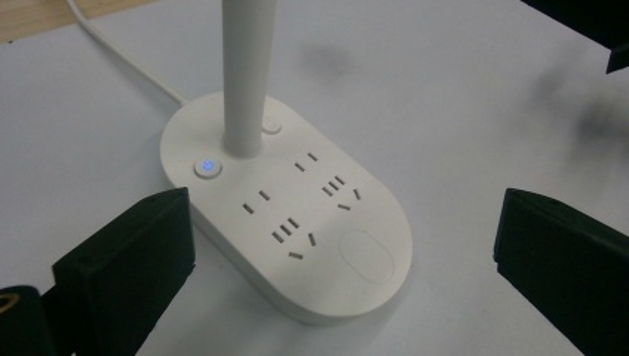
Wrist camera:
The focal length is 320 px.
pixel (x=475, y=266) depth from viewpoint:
0.229 meters.
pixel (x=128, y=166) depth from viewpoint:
0.215 meters.
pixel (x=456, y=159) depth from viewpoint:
0.283 meters.
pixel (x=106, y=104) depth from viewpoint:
0.236 meters.
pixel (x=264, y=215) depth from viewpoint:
0.184 meters.
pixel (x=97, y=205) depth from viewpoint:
0.197 meters.
